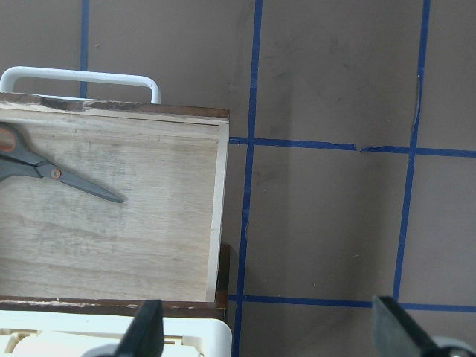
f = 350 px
How far past the fingertips, in the pointing direction, is the scissors at column 18, row 161? Report lengths in centimeters. A rough figure will do.
23 cm.

distance left right from fingers to the scissors at column 18, row 161? Report lengths in centimeters. A rough figure will do.
Left: 26 cm.

Estimate how much forward motion is left before the fingertips draw even with the white handle. Report lengths in centimeters. A rough figure will do.
21 cm.

